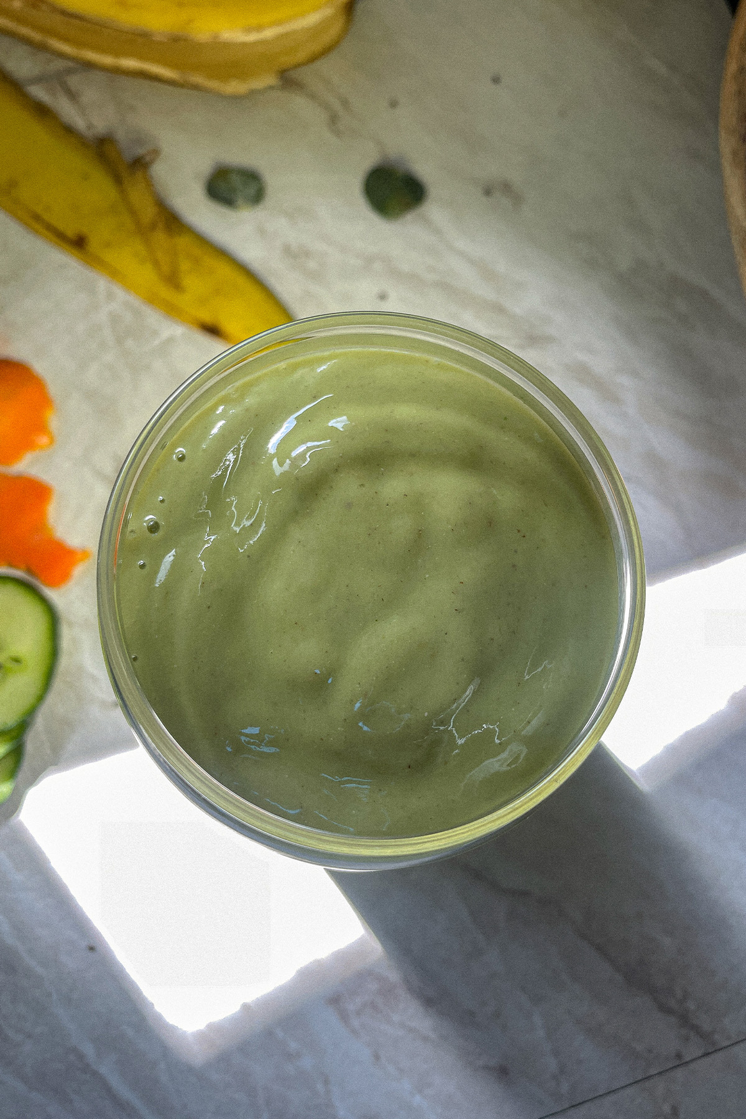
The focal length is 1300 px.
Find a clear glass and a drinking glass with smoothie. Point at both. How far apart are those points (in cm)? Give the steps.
Clear glass: at (411, 344), depth ≈ 21.1 cm
Drinking glass with smoothie: at (367, 587), depth ≈ 19.7 cm
Gap across the image ≈ 4.0 cm
Depth gap = 21.1 − 19.7 = 1.4 cm
Straight-line distance = √(gap across the image² + depth gap²) = √(4.0² + 1.4²) = 4.2 cm
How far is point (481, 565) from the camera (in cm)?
19.9
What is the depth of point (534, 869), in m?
0.233
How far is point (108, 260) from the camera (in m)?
0.242
